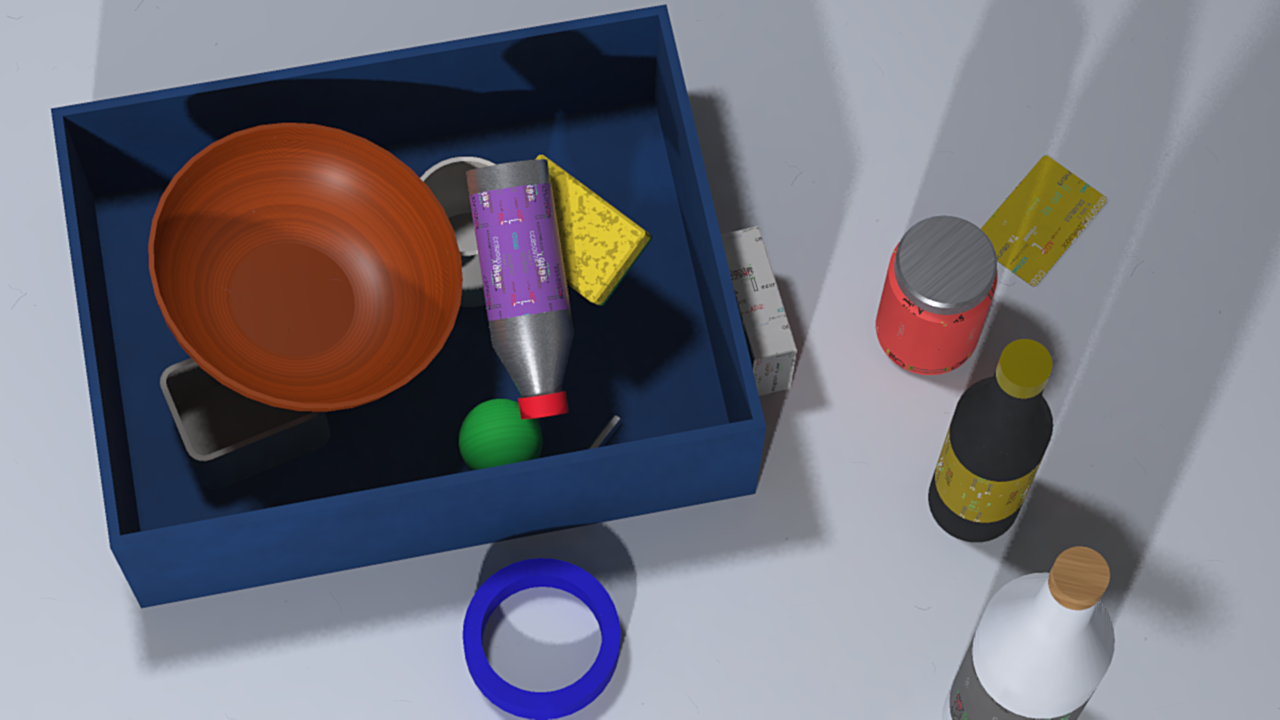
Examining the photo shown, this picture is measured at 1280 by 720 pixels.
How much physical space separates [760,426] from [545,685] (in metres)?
0.220

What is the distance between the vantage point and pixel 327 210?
5.731 ft

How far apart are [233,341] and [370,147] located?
151mm

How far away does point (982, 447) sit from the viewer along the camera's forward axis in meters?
1.620

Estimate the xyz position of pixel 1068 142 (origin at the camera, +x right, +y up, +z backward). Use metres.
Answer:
(0.294, 0.149, -1.866)

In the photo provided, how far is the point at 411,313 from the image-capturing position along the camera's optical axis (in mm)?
1725

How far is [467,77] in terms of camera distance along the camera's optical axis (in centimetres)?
178.8

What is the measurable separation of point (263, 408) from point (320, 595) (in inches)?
5.22

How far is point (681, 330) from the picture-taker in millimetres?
1805

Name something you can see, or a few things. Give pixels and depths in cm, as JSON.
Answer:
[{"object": "box", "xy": [760, 310], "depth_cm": 174.2}, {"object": "bottle", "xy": [1038, 646], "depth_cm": 149.5}]

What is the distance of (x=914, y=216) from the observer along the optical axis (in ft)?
6.047

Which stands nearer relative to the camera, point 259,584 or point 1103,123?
point 259,584

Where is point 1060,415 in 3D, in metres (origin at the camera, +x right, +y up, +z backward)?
(0.277, -0.036, -1.789)

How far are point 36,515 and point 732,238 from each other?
483 millimetres

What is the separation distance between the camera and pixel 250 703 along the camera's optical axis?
1706 millimetres

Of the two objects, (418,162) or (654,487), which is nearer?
(654,487)

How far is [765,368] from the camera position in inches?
68.78
